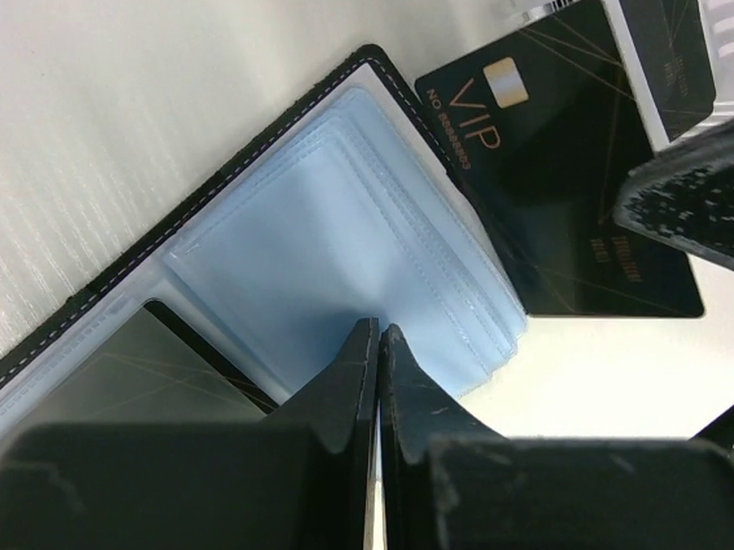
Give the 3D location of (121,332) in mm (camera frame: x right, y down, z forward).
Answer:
(-60, 14, 124)

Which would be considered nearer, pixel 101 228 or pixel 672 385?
pixel 101 228

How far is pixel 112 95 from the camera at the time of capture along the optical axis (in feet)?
0.40

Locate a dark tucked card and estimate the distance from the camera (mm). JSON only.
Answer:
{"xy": [134, 375], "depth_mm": 126}

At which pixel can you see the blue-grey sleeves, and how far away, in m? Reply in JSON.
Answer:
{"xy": [393, 252], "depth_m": 0.146}

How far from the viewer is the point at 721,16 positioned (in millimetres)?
191

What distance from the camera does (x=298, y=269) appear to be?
0.14 meters

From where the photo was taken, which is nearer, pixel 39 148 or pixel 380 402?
pixel 380 402

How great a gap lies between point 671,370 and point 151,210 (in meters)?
0.22

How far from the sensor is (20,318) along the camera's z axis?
0.12 m

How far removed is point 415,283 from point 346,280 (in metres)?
0.02

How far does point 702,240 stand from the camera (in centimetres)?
10.9

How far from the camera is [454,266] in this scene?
154mm

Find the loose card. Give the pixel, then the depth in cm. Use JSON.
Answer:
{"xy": [563, 180], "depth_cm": 12.8}

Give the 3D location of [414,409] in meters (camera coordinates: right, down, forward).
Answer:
(0.008, 0.022, 0.084)

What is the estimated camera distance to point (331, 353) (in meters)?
0.14

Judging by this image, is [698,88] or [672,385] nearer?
[698,88]

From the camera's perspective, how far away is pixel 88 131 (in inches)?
4.73

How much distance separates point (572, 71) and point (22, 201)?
0.424 ft

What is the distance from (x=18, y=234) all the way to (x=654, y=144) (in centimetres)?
16.4

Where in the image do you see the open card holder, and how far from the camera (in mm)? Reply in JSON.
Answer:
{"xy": [276, 225], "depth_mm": 133}
